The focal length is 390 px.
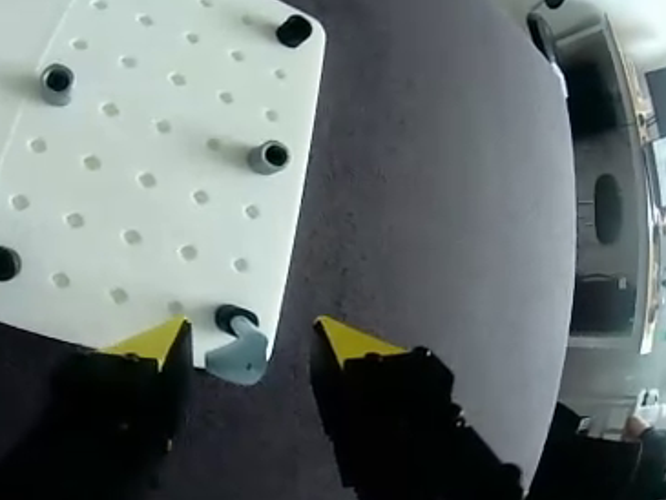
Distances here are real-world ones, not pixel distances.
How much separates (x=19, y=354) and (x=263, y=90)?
0.138 m

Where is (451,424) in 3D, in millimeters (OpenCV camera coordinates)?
(27, 38, 75)

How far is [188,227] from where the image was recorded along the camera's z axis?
12.6 cm

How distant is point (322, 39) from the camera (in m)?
0.163

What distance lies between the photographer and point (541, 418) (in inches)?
13.08

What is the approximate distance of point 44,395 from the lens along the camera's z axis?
100 millimetres

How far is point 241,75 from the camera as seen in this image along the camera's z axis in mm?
139

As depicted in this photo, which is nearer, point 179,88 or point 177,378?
point 177,378

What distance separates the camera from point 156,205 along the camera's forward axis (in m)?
0.119

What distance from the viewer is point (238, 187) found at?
13.8 centimetres

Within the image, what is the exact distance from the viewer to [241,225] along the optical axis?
139 millimetres

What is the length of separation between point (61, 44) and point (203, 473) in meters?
0.175

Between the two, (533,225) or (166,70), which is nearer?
(166,70)

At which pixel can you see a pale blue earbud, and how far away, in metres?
(238,356), 0.106 metres

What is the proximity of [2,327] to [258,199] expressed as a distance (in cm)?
10.6

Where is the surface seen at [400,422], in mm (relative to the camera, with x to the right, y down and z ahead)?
(15, 37, 76)

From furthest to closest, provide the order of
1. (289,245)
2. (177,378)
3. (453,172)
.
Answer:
1. (453,172)
2. (289,245)
3. (177,378)
